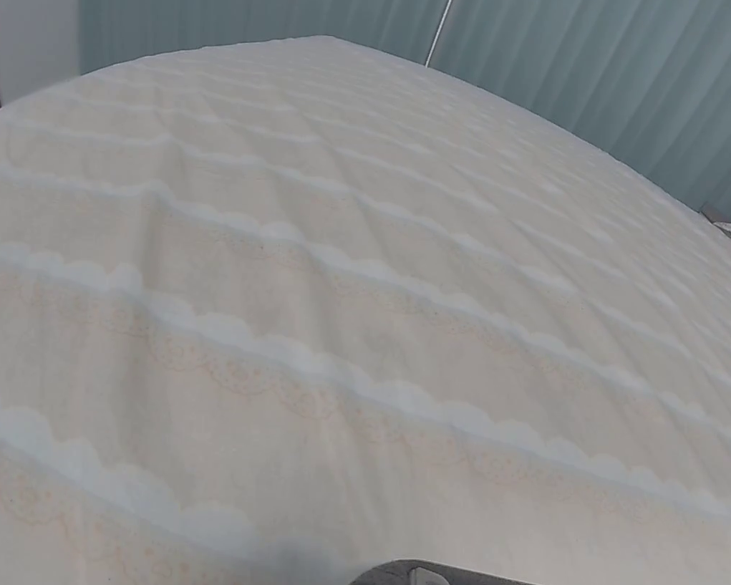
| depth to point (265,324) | 0.17 meters |
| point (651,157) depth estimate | 1.28 meters |
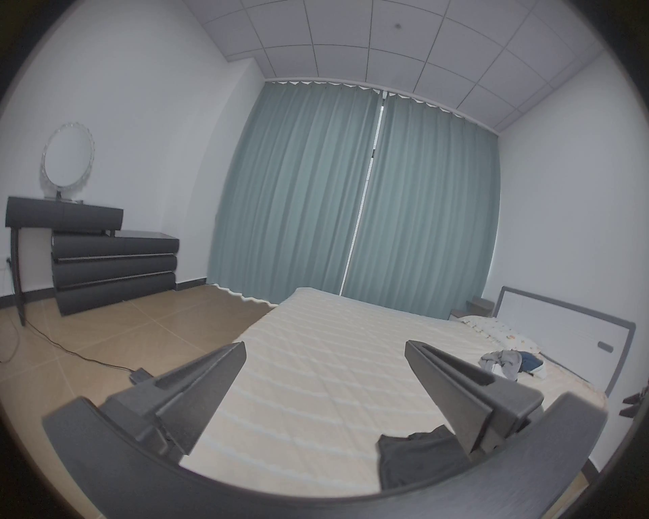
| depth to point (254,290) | 1.95 meters |
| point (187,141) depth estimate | 1.40 meters |
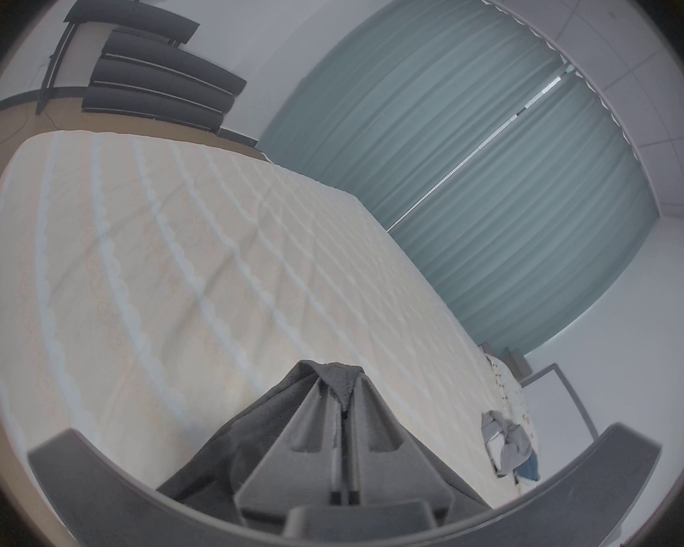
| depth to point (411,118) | 1.25 meters |
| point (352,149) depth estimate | 1.49 meters |
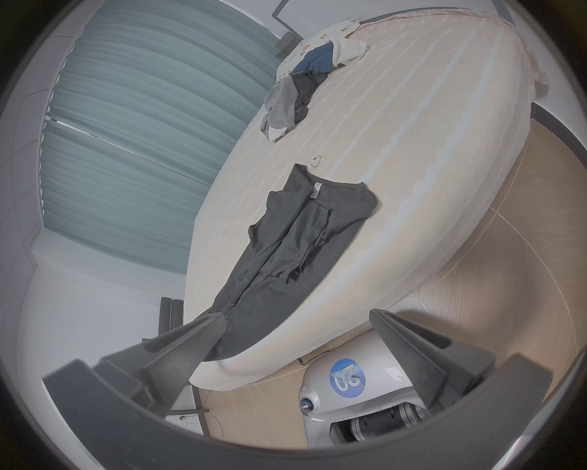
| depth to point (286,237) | 0.29 meters |
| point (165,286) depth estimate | 1.95 meters |
